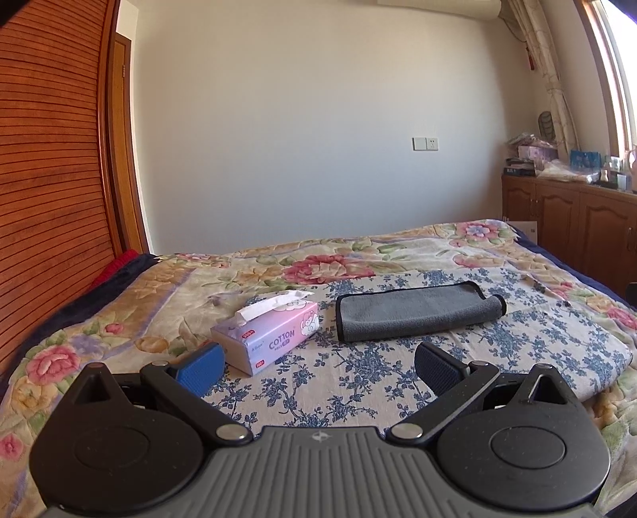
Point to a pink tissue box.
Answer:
[271, 335]

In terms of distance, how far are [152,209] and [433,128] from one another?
6.423 feet

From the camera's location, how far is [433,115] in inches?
63.33

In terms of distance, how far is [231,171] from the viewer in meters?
1.729

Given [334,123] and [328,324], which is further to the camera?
[334,123]

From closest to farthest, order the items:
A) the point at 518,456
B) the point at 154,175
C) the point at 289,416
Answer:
the point at 518,456 < the point at 289,416 < the point at 154,175

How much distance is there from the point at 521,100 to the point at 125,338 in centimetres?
254.9

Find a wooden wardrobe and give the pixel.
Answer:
(48, 179)

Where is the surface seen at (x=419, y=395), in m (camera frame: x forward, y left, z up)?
(0.319, -0.117, -0.141)

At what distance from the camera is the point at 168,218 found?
1.818 m

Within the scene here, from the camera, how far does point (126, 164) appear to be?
1.534 m

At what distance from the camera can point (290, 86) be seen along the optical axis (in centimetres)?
155.6

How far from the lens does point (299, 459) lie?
52mm

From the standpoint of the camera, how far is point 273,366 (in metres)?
0.413

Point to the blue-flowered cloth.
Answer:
(358,383)

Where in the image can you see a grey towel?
[418,311]

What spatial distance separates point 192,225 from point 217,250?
0.249 metres

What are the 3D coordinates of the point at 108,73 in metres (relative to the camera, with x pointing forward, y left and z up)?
(0.660, 0.762, 0.727)

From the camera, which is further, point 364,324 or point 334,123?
point 334,123

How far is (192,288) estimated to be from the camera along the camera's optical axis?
78.2 cm

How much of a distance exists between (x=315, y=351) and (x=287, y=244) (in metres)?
0.740
